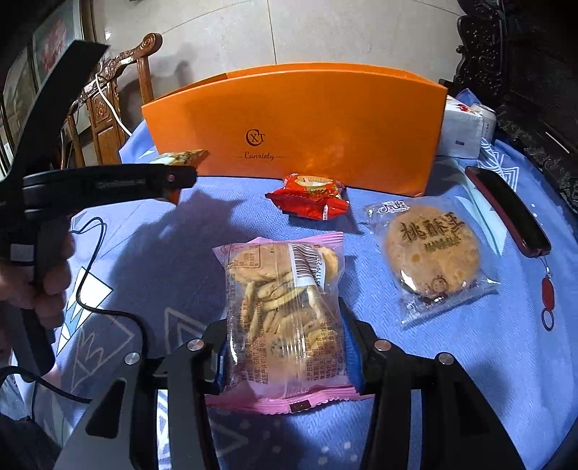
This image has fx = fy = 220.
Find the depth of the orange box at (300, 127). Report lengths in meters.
0.178 meters.

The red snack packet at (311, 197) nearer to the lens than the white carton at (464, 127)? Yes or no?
Yes

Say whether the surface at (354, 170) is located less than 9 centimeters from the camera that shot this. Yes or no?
No

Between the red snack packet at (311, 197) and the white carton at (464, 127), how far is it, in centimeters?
Approximately 27.0 centimeters.

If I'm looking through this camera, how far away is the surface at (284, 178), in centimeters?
23.0 centimeters from the camera.

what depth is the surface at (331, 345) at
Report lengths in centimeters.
It's about 9.0 centimeters away.

